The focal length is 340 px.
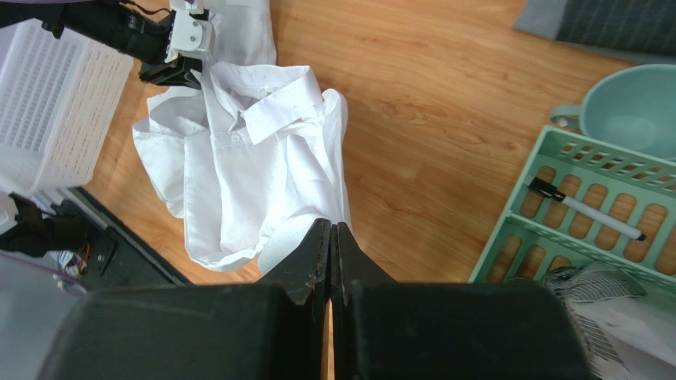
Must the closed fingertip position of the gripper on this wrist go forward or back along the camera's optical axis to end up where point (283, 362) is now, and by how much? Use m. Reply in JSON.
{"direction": "back", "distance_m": 0.108}

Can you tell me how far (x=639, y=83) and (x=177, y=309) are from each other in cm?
40.4

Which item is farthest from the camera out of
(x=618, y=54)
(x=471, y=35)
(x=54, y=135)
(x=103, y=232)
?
(x=103, y=232)

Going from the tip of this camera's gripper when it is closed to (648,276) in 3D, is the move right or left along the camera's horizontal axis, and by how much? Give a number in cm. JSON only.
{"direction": "right", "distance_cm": 24.1}

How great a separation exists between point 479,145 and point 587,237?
0.460 ft

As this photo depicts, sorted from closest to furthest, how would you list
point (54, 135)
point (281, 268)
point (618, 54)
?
point (281, 268) < point (618, 54) < point (54, 135)

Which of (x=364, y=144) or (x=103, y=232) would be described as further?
(x=103, y=232)

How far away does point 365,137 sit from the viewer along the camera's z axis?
45.0 cm

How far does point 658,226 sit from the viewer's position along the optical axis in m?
0.31

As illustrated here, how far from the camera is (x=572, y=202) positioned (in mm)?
334

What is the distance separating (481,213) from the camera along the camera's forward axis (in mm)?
379

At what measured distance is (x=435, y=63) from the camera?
1.396 feet

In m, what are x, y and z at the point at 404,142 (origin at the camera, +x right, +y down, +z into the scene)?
(0.088, -0.058, 0.427)

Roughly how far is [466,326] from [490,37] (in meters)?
0.45

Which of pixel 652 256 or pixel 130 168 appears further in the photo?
pixel 130 168

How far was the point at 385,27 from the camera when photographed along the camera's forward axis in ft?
1.52

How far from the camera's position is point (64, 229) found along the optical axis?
0.60 meters

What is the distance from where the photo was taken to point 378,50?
461 mm

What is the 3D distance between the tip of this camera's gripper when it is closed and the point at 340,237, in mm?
30

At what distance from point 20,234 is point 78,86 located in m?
0.26

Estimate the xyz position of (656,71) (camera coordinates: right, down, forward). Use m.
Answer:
(0.275, -0.100, 0.287)

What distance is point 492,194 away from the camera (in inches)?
14.87

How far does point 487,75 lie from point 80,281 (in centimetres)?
77.0

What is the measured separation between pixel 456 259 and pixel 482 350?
0.38 meters

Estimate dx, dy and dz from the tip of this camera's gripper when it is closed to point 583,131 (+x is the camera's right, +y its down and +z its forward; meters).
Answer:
(0.221, -0.068, 0.147)

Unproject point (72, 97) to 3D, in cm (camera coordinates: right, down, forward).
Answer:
(-44.8, -15.6, 57.6)
